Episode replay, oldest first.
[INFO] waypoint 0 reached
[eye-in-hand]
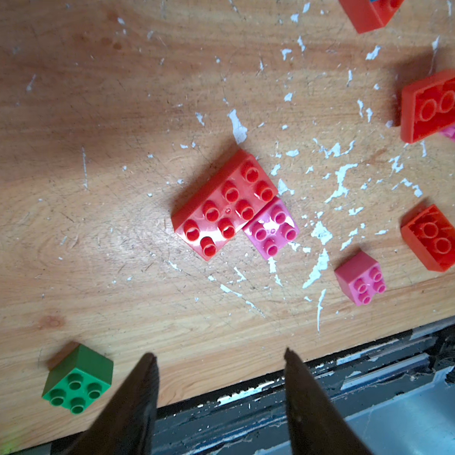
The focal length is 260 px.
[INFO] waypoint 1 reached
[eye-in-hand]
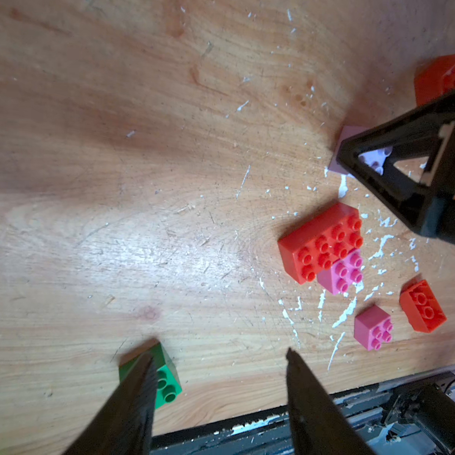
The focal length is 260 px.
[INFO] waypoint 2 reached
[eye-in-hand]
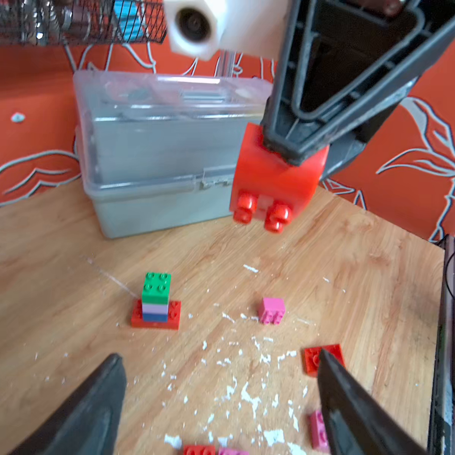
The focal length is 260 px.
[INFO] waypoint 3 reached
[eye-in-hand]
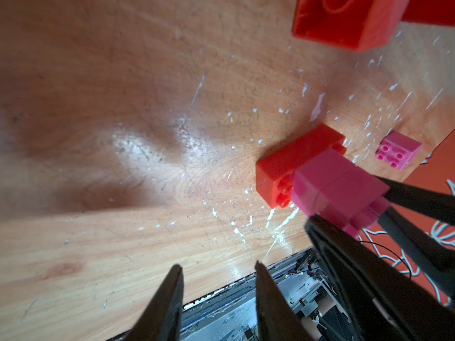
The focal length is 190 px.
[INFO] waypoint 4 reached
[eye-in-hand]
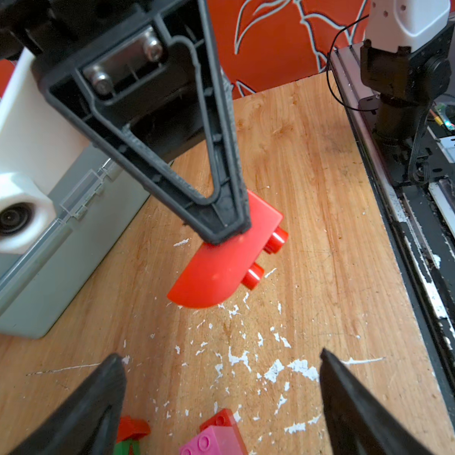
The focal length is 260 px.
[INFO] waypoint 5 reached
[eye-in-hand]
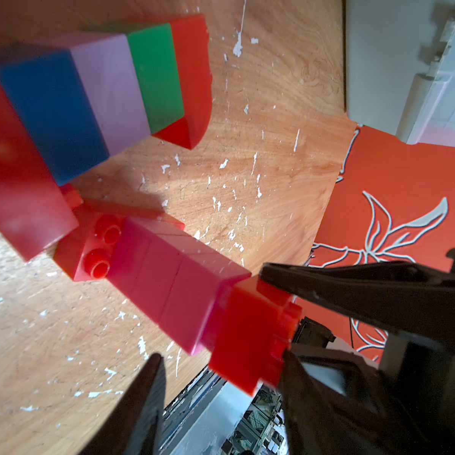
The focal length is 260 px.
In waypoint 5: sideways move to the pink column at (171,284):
Left 1.8 centimeters
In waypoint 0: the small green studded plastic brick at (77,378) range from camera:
17.0 centimeters
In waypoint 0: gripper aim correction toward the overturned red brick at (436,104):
Right 14.4 centimeters; up 7.6 centimeters
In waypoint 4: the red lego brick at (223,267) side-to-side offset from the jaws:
Right 0.2 centimeters
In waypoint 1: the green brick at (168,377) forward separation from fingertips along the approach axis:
4.7 centimeters
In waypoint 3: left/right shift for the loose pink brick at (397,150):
Right 21.5 centimeters
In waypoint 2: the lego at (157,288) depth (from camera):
31.0 centimeters
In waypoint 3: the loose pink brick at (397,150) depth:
22.6 centimeters
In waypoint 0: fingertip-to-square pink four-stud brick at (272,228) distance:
9.6 centimeters
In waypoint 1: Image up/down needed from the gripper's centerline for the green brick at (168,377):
Down
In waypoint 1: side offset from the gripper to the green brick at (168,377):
Left 3.3 centimeters
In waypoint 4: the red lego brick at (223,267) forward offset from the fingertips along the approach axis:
1.6 centimeters
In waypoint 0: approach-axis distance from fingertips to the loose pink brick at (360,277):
11.0 centimeters
